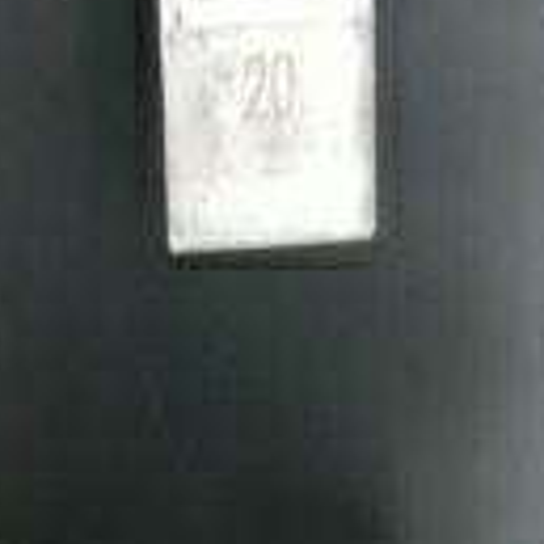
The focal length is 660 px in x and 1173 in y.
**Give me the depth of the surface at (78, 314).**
approximately 126 mm

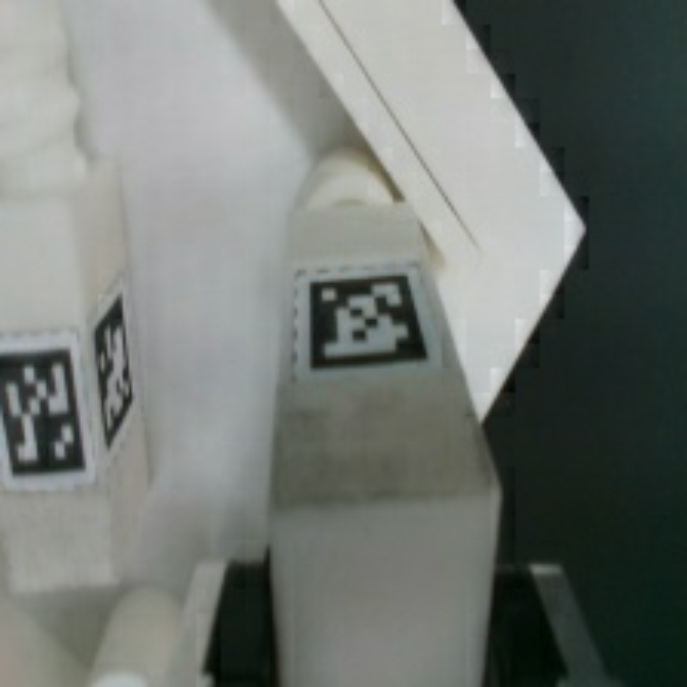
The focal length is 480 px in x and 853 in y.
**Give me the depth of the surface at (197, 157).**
approximately 146 mm

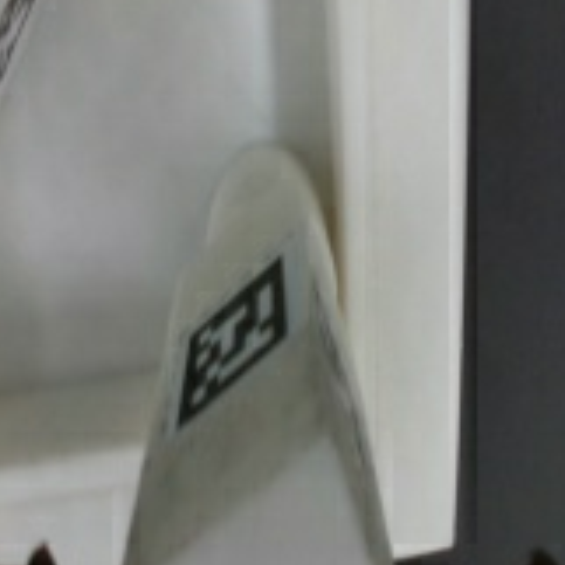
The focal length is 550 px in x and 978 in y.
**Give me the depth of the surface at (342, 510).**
approximately 68 mm

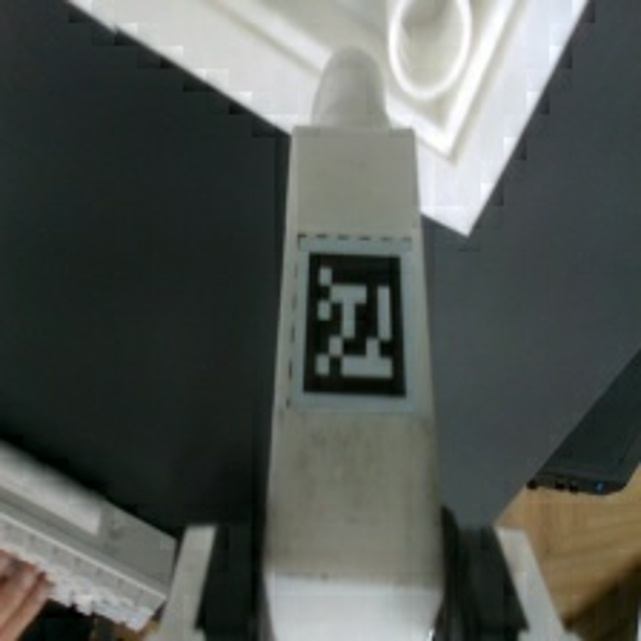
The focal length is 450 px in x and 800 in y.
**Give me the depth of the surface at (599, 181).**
approximately 239 mm

